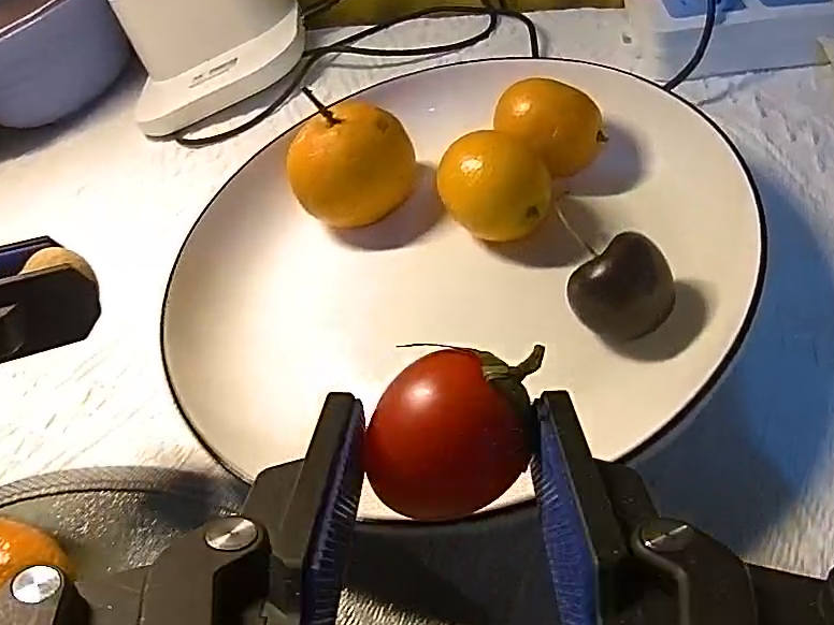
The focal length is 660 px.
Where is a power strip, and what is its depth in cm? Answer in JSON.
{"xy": [735, 8], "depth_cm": 24.5}
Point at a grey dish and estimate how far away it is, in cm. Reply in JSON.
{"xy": [77, 491], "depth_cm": 17.6}
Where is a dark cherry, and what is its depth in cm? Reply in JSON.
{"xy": [622, 287], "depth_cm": 16.1}
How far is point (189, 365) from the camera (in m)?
0.176
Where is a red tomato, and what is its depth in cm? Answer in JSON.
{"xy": [448, 434], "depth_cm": 11.0}
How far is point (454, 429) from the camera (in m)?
0.110
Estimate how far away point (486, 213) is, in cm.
19.3
